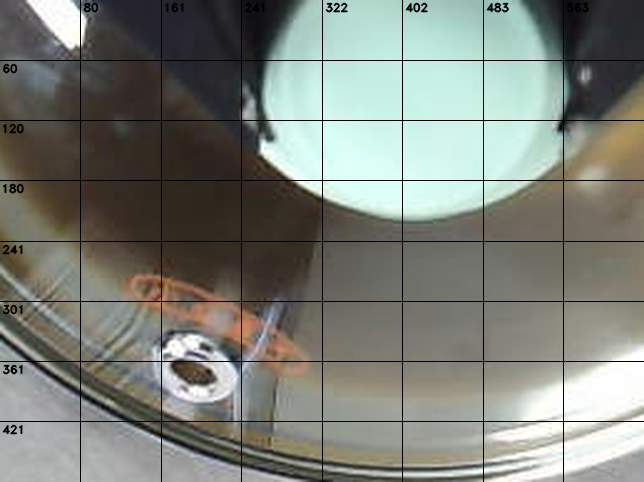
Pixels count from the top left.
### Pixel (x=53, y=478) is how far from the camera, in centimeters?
Roughly 36.1 cm

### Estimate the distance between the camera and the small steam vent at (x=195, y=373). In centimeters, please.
Roughly 17.2 cm

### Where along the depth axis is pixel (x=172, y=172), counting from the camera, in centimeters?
Roughly 17.0 cm

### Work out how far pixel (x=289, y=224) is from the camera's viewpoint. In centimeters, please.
Roughly 17.2 cm

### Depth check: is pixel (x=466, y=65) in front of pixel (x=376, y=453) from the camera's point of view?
Yes

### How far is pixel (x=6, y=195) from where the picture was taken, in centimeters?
Roughly 16.6 cm

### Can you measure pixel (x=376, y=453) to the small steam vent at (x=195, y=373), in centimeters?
Roughly 3.1 cm

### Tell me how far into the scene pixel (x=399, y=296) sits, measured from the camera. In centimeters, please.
Roughly 17.1 cm

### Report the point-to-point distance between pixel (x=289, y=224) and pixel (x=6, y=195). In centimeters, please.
Roughly 4.0 cm

